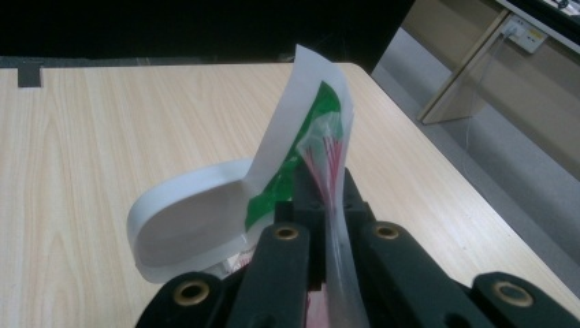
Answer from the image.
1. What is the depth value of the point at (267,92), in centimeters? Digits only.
46.0
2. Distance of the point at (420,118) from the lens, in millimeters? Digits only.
1623
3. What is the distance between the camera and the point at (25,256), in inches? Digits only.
9.4
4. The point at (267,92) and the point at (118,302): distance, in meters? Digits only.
0.332
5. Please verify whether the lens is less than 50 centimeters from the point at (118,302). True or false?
true
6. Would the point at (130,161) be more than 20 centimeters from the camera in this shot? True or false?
true
